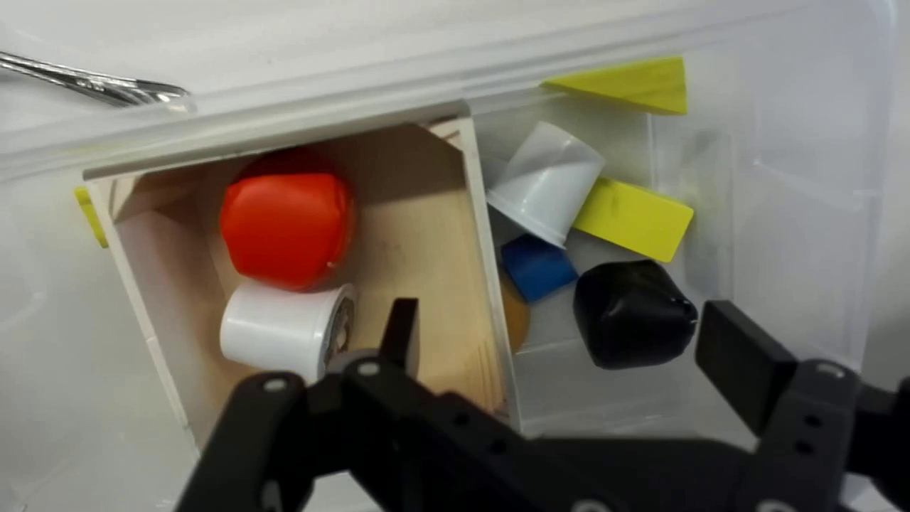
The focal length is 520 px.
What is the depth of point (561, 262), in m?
0.274
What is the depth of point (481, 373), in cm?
23.8
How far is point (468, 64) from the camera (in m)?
0.253
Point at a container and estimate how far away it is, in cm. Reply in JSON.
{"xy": [769, 157], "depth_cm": 22.3}
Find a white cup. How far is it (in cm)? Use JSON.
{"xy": [538, 190], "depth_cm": 23.0}
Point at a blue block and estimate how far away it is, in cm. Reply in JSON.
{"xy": [542, 272], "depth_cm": 27.4}
